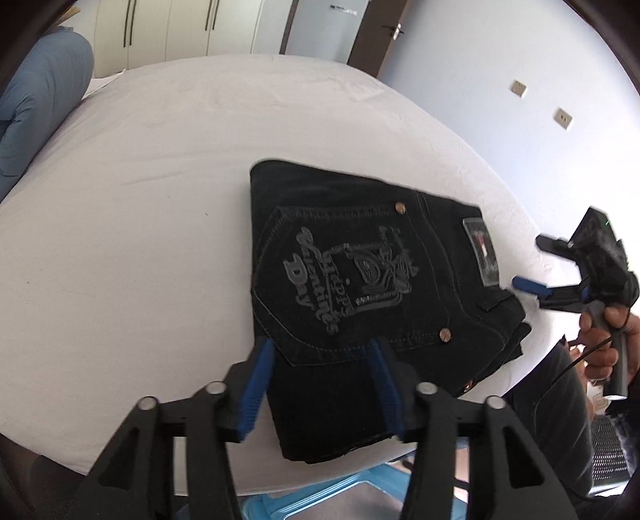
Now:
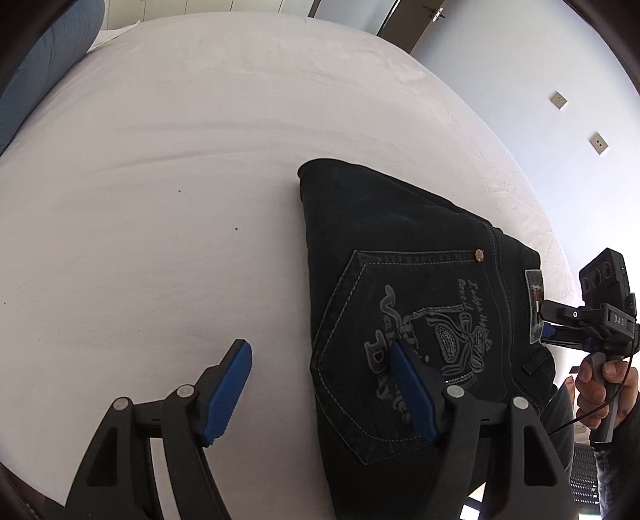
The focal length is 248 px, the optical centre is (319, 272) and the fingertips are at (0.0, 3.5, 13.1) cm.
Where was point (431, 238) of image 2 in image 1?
[346, 198]
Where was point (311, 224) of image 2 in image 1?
[254, 200]
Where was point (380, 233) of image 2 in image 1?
[303, 198]
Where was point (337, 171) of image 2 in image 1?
[276, 167]
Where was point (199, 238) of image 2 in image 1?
[178, 223]
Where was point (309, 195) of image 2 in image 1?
[252, 182]
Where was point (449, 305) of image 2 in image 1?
[368, 242]
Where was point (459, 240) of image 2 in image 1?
[378, 200]
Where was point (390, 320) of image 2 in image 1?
[308, 251]
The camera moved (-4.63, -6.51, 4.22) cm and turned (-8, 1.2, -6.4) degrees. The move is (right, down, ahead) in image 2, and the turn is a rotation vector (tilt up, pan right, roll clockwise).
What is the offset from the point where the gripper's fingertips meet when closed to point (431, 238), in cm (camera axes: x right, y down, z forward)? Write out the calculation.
Same point in image 1: (346, 198)
Lens distortion: too large to triangulate
Estimated depth ≈ 14.9 cm
Right of the camera ≈ 7.2 cm
Down from the camera ≈ -2.2 cm
Offset = (right, down, depth) - fingertips = (7.2, -2.2, 14.9) - (0.0, 3.5, 13.1) = (7.2, -5.7, 1.8) cm
Between the fingers? no
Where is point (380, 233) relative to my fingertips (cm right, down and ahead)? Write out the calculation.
Same point in image 1: (303, 198)
Lens distortion: small
With the camera's turn undone = (303, 198) rotated by (8, -1.2, 6.4) degrees = (308, 157)
Shift in y = 157 - 233 = -76 px
Pixels from centre = 157 - 272 = -115 px
Depth = (focal length · move down - pixels from centre · move ahead) / shift = (248 · (-6.51) - (-115) · 4.22) / (-76) = (-1614.48 - (-485.3)) / (-76) = -1129.18 / (-76) = 14.9 cm
Right of the camera = (x - centre x) · depth / focal length = (380 - 319) · 14.9 / 248 = 3.7 cm
Down from the camera = (y - centre y) · depth / focal length = (233 - 272) · 14.9 / 248 = -2.3 cm
Offset = (right, down, depth) - fingertips = (3.7, -2.3, 14.9) - (0.0, 3.5, 13.1) = (3.7, -5.8, 1.8) cm
Between the fingers? no
